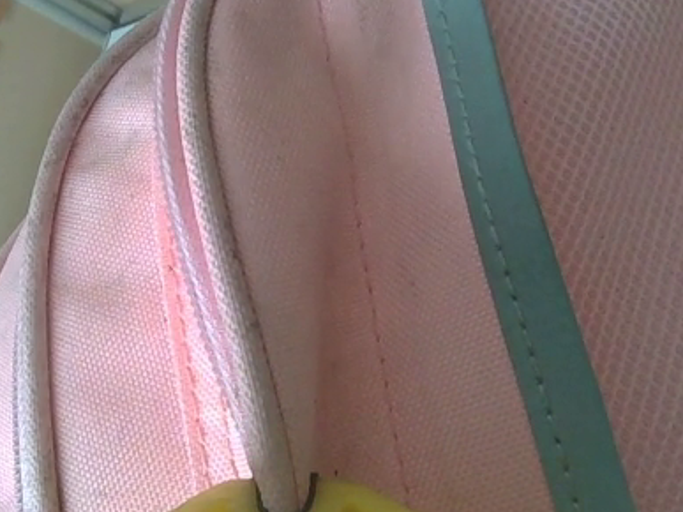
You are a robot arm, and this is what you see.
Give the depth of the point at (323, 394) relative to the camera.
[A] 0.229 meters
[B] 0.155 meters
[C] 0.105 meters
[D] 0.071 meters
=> C
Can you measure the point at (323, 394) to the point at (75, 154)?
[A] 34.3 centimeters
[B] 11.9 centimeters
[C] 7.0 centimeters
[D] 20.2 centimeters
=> C
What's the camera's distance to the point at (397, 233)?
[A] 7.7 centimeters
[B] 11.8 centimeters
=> B
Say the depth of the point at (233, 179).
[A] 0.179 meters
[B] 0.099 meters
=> B
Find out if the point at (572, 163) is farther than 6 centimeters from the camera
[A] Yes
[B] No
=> A
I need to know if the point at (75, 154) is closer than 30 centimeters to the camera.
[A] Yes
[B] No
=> A
